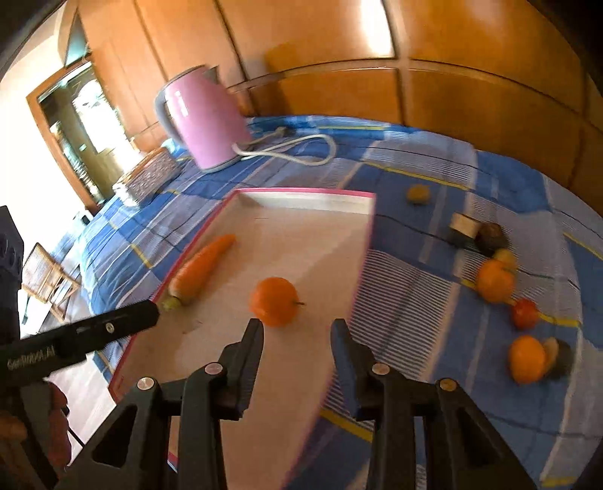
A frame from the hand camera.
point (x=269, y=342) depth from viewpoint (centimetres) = 18
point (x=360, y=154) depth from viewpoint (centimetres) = 34
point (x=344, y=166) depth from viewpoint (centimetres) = 33
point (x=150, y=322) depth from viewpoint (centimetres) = 12
